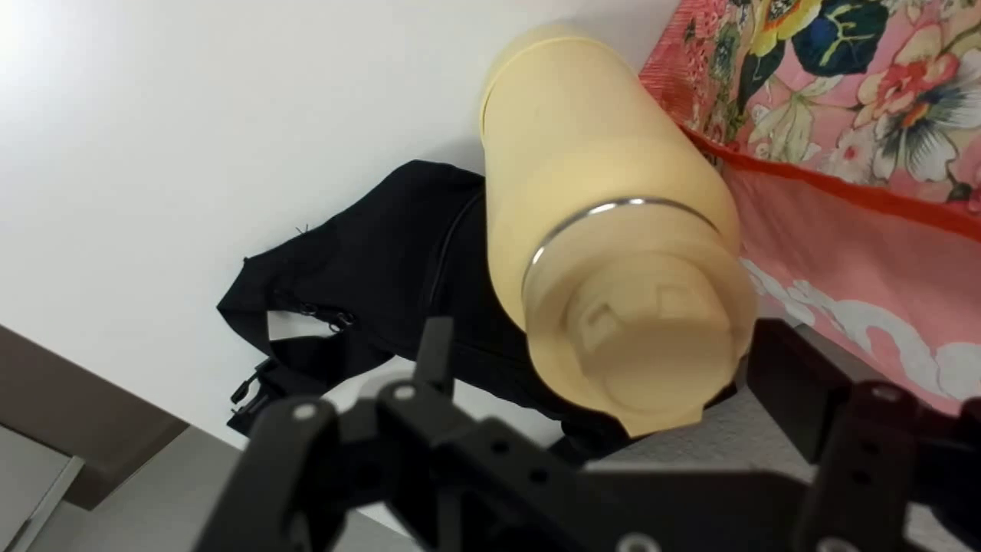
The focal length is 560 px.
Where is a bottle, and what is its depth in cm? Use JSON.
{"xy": [621, 280], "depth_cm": 14.6}
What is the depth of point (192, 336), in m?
0.458
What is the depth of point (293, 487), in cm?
8.8
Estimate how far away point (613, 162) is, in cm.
17.4
